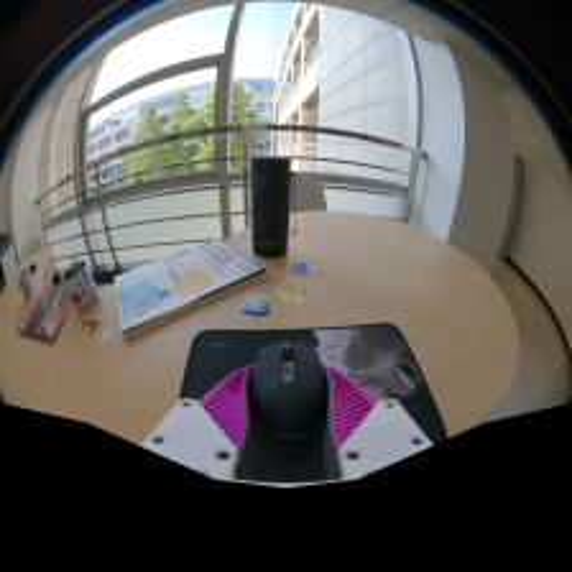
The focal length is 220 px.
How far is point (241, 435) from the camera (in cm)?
7.5
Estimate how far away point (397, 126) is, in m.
1.51
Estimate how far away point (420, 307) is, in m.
0.36
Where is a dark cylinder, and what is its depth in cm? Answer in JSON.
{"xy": [271, 174], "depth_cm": 38.6}
